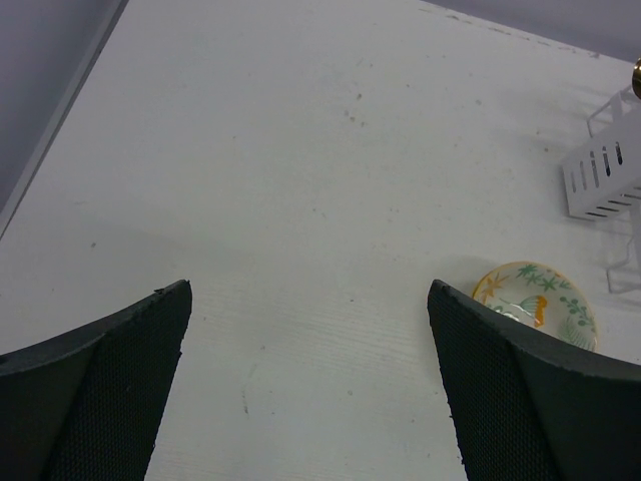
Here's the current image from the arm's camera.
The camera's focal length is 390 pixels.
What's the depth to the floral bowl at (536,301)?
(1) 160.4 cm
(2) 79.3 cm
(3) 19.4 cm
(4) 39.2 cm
(4) 39.2 cm
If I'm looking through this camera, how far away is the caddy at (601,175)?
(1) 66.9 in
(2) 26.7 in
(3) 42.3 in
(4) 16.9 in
(4) 16.9 in
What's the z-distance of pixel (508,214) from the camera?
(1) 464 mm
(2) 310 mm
(1) 464 mm
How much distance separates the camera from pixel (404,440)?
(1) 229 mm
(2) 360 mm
(2) 360 mm
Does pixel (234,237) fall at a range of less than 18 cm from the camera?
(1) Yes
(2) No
(2) No
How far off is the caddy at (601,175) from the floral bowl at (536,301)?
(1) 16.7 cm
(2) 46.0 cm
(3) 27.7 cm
(1) 16.7 cm
